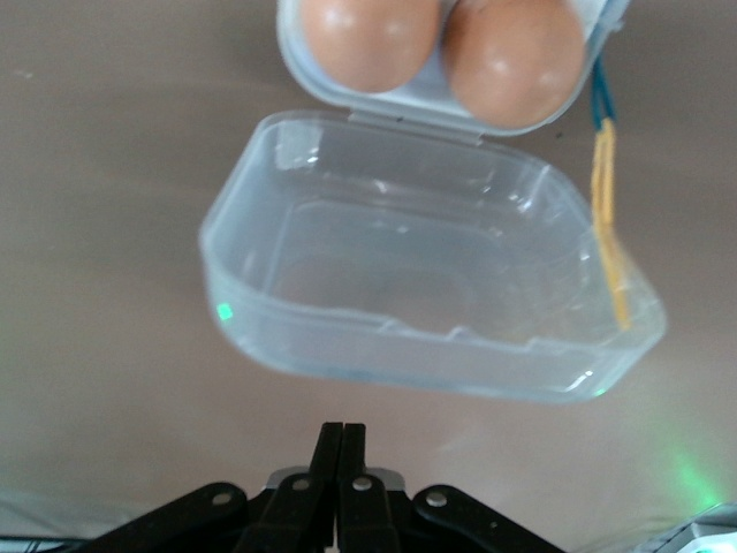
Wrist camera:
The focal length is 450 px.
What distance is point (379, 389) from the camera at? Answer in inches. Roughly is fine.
13 in.

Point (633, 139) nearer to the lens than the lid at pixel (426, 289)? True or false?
True.

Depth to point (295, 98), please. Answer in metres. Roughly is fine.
0.19 m.

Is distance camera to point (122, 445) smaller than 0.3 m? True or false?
False.

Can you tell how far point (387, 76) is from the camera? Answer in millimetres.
135 mm.

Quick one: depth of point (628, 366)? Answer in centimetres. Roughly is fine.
30 cm.

